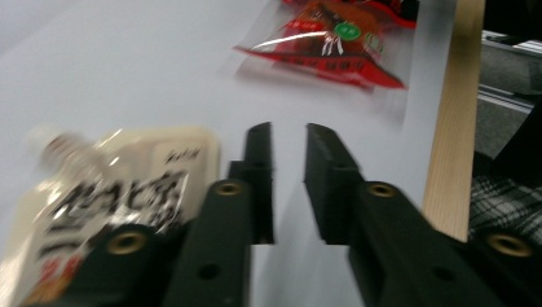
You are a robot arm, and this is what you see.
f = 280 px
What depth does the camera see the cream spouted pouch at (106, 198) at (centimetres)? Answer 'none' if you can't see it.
13.0

